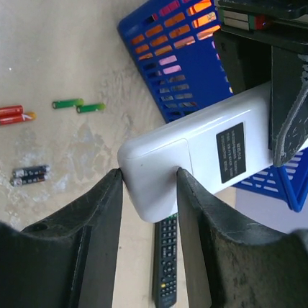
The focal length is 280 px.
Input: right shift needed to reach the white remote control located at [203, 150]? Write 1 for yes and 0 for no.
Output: 1
